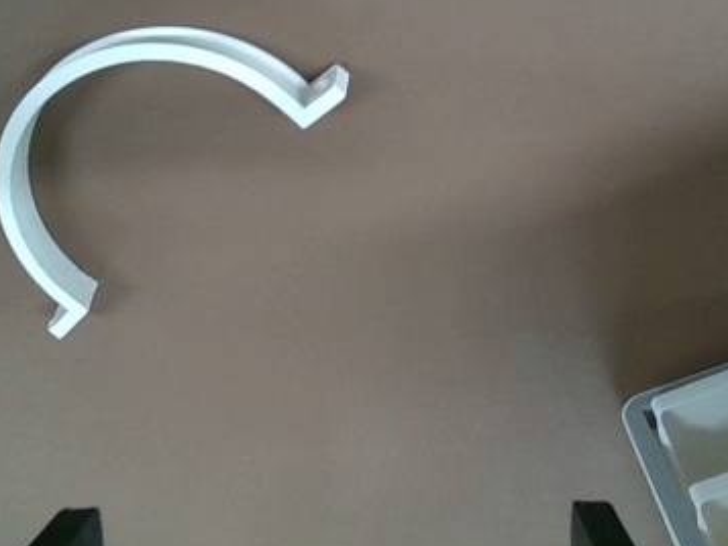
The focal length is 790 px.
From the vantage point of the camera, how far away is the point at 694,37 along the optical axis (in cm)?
35.2

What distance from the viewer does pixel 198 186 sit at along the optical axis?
0.39 m

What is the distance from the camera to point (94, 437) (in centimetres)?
47.7

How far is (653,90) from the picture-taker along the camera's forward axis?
36.6 cm

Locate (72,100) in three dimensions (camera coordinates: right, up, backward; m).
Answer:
(-0.132, 0.078, -0.357)

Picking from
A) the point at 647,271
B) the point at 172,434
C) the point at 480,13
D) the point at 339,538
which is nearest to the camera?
the point at 480,13

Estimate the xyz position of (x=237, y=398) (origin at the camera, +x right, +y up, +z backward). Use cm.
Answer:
(-7.3, -7.2, -46.6)

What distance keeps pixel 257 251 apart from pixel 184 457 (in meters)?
0.16

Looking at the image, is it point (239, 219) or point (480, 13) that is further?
point (239, 219)

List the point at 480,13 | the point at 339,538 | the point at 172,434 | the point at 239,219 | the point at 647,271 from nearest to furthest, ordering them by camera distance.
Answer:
the point at 480,13
the point at 239,219
the point at 647,271
the point at 172,434
the point at 339,538

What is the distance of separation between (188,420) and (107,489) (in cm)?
8.0

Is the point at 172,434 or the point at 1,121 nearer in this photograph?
the point at 1,121

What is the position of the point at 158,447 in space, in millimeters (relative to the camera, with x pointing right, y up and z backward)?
(-123, -104, -484)

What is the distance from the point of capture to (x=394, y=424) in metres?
0.48

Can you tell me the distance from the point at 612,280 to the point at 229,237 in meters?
0.21

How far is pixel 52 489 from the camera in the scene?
50.1 centimetres

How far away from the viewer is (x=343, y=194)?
39.1cm

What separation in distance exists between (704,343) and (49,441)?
1.276 ft

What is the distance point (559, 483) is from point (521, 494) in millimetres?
26

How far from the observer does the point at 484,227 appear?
406 millimetres

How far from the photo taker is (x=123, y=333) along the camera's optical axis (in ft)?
1.42

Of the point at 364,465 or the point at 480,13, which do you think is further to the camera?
the point at 364,465

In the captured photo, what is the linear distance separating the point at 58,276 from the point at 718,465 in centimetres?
36.7
